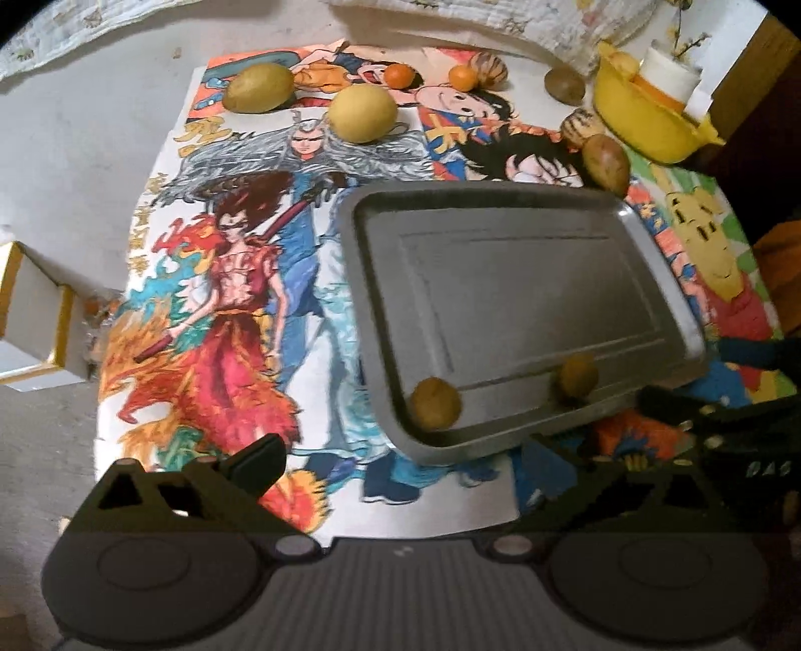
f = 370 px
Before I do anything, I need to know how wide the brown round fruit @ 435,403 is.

0.028 m

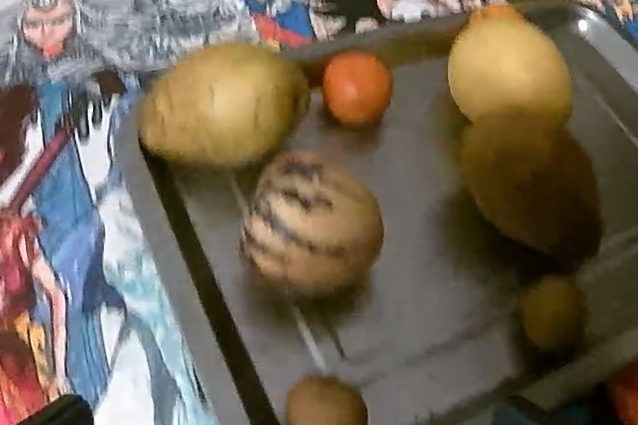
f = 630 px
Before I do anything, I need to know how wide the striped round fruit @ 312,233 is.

0.049 m

